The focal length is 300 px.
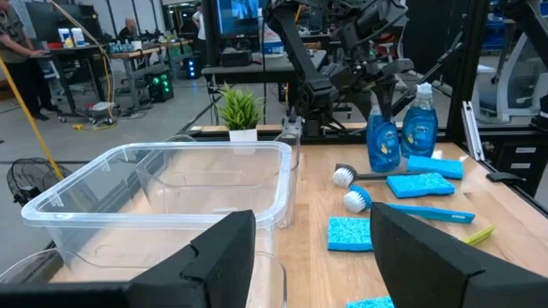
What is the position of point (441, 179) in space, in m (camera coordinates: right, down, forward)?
(0.312, 0.048, 0.554)

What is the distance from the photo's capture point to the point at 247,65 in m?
1.223

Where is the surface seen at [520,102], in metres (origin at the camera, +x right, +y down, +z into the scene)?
(1.713, -0.356, 2.059)

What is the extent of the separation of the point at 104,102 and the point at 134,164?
4.738 m

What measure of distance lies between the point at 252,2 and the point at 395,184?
103.8 cm

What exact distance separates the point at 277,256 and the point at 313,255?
5.1 cm

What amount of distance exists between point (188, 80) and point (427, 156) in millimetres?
5506

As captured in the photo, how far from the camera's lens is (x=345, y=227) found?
0.445 metres

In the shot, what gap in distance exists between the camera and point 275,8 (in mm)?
772

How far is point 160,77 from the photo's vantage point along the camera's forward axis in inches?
198.17

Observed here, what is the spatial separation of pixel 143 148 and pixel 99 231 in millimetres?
169

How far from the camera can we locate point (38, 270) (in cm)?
39.7

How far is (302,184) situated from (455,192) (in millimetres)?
281

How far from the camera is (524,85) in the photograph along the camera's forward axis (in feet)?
6.676

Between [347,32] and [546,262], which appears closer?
[546,262]

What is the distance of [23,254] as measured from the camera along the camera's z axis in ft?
5.934

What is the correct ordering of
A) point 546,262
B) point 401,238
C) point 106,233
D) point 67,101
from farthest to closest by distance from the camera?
point 67,101
point 546,262
point 106,233
point 401,238

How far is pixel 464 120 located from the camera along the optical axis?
2.341 feet

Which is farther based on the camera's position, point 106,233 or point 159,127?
point 159,127

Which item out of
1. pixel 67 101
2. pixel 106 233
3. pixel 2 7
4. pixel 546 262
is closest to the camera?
pixel 106 233

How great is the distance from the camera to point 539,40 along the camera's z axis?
2.151ft

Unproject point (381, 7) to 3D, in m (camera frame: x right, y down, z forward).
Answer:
(0.188, -0.257, 0.529)

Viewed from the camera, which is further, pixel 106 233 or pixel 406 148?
pixel 406 148
